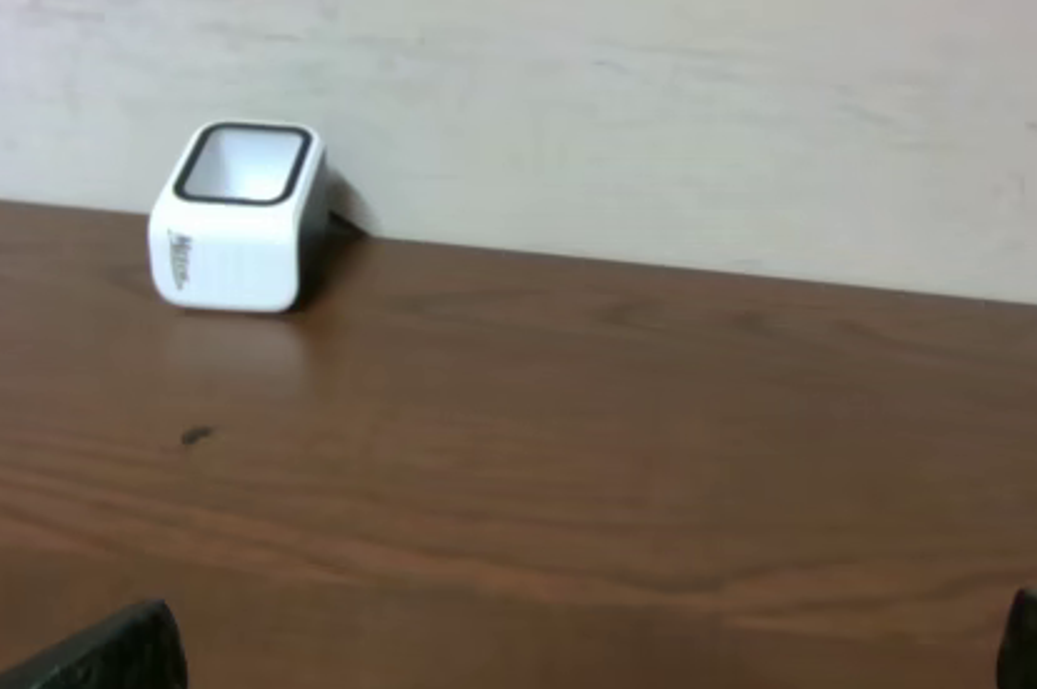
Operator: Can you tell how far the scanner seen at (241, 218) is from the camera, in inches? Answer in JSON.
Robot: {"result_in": 18.6}
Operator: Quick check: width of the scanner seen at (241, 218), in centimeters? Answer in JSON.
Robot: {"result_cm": 10.1}
